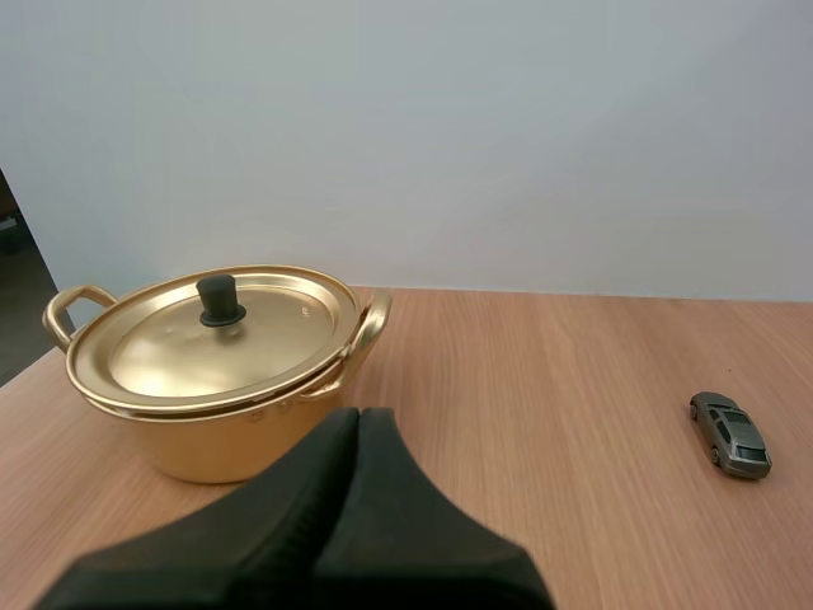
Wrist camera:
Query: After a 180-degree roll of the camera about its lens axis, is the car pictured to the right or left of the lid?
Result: left
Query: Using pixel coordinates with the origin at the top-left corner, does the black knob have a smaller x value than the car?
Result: yes
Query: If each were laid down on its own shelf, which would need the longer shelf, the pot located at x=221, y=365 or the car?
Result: the pot
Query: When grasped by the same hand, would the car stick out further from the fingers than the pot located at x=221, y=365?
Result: no
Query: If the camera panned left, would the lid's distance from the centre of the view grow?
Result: no
